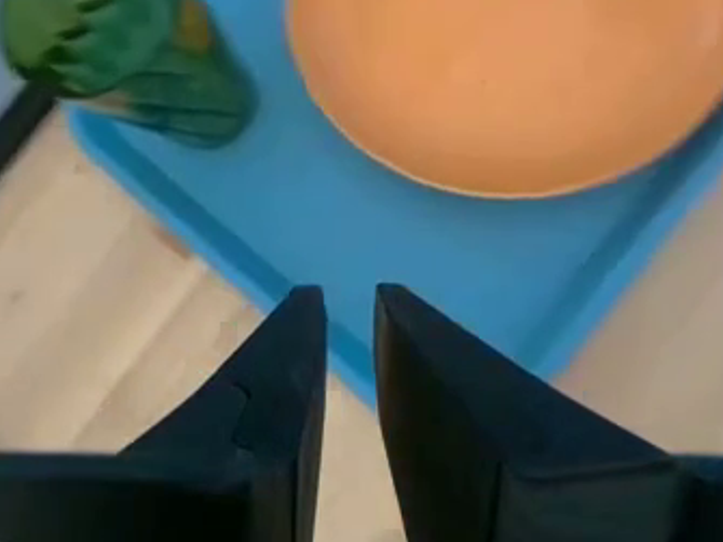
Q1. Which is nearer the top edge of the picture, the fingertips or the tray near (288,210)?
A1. the tray near (288,210)

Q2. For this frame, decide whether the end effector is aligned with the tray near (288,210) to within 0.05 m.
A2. no

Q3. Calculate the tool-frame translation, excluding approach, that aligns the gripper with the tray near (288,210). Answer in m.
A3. 0.005 m left, 0.096 m down

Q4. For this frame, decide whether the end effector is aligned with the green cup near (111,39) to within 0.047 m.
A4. no

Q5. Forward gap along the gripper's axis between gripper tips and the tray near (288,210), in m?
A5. 0.300 m

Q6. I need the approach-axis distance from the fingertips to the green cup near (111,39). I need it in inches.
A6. 10.9 in

